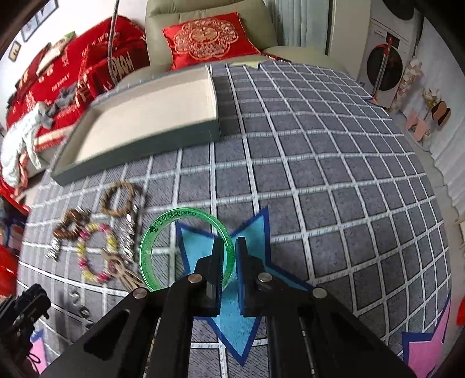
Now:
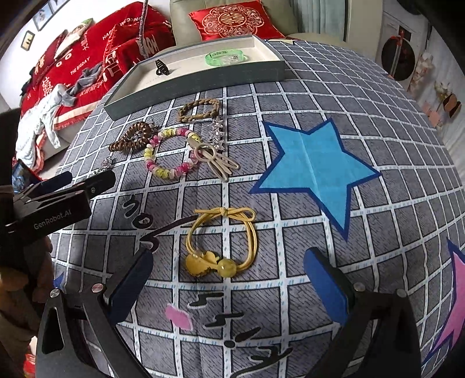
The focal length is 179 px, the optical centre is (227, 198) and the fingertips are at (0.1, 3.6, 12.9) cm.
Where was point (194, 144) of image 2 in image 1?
[106, 256]
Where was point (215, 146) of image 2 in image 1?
[125, 258]
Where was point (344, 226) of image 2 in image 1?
[242, 353]
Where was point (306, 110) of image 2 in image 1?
[233, 197]
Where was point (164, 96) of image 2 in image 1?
[97, 168]
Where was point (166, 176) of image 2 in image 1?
[92, 281]
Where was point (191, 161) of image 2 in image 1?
[107, 272]
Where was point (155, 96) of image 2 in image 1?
[91, 168]
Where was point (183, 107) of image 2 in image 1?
[109, 188]
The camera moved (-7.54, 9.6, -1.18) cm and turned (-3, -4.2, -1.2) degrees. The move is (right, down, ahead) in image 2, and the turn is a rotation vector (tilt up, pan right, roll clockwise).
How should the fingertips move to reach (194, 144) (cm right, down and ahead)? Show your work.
Same point in image 1: (106, 256)
Lens distortion: too large to triangulate
Depth by eye ≈ 15.8 cm
Right of the camera ≈ -3.1 cm
Down from the camera ≈ -5.0 cm
From the fingertips = (right, down, depth) - fingertips = (-3.1, -5.0, 15.8) - (0.1, 3.6, 12.9) = (-3.2, -8.6, 2.9) cm
Between the fingers? no
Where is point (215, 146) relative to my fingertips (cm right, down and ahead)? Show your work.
Same point in image 1: (125, 258)
Lens distortion: too large to triangulate
Depth by eye ≈ 16.5 cm
Right of the camera ≈ -1.2 cm
Down from the camera ≈ -5.0 cm
From the fingertips = (right, down, depth) - fingertips = (-1.2, -5.0, 16.5) - (0.1, 3.6, 12.9) = (-1.3, -8.6, 3.6) cm
Between the fingers? no
